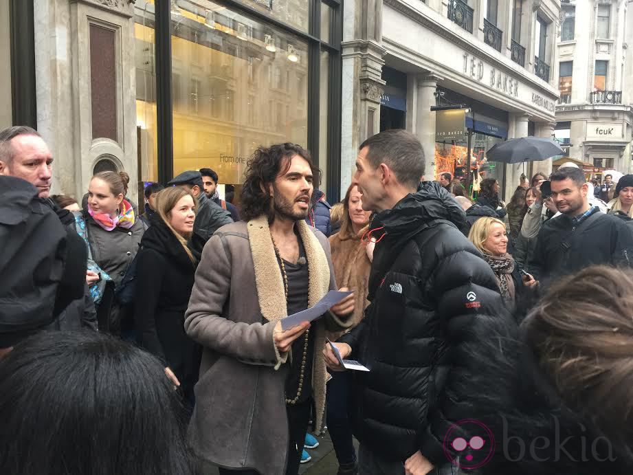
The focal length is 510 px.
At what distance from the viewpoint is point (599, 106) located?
4078cm

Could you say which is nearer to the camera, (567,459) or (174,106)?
(567,459)

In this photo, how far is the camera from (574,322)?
2.67ft

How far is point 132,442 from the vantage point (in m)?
0.89

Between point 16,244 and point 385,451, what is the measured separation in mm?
1567

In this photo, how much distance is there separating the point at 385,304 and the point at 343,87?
9.37 meters

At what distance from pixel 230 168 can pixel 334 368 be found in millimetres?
6731

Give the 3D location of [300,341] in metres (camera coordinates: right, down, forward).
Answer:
(-0.08, 0.51, 2.45)

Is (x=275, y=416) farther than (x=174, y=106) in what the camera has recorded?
No

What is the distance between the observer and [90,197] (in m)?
3.95

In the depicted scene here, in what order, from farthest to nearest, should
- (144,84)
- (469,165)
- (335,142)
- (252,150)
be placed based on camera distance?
1. (469,165)
2. (335,142)
3. (252,150)
4. (144,84)

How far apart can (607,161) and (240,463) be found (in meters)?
48.0

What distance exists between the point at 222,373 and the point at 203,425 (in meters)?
0.25

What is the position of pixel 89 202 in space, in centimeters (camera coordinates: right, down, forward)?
(-178, -27, 396)

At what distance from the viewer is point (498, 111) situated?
2089cm

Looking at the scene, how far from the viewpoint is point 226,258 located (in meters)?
2.30

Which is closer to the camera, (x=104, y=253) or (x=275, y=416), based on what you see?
(x=275, y=416)

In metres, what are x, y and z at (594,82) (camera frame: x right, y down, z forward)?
(23.34, -13.03, 42.41)

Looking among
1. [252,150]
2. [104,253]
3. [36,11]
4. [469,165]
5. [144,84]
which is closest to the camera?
[104,253]

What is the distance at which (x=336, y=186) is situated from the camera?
10.9 meters

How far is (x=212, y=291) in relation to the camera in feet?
7.53

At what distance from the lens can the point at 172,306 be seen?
3285 mm

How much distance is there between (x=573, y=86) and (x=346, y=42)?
38490mm
